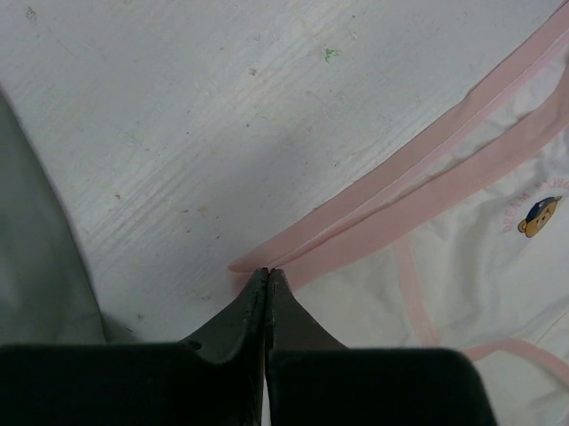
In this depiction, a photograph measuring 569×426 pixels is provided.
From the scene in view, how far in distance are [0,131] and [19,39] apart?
0.114 feet

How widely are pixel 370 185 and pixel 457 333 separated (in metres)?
0.09

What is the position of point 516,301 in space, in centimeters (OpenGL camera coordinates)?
(11.9, -4.5, -18.0)

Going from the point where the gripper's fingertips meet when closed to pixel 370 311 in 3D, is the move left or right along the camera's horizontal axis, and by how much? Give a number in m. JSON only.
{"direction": "right", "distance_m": 0.047}

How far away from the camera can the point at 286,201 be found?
6.04 inches

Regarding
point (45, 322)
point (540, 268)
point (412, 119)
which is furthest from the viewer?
point (540, 268)

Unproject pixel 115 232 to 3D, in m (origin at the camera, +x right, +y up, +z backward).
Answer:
(-0.074, -0.007, -0.145)

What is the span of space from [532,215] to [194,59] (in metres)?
0.17

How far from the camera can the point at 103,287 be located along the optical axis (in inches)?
5.87

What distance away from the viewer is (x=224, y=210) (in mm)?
150

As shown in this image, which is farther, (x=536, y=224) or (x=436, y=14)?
(x=536, y=224)

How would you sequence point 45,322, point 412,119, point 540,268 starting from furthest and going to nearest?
point 540,268 → point 412,119 → point 45,322

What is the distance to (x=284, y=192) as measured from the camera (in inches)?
6.01

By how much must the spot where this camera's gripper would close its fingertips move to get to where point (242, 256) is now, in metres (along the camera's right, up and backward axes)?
(-0.013, 0.006, -0.007)

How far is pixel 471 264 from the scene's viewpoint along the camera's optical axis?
17.1 centimetres

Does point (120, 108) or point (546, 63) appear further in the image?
point (546, 63)

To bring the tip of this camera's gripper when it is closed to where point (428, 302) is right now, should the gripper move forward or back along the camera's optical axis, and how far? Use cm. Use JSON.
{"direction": "forward", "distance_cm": 2.4}

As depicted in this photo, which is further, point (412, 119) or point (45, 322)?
point (412, 119)

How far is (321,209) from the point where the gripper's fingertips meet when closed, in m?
0.04

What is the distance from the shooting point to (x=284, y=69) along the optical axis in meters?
0.14

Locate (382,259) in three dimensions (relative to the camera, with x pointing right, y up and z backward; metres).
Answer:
(0.044, -0.021, -0.165)

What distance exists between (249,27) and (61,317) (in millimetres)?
138

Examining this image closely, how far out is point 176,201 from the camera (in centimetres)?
14.7

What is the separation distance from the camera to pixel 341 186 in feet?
0.51

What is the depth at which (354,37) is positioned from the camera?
0.14m

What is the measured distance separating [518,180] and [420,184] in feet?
0.17

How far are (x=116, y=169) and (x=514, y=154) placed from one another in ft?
0.59
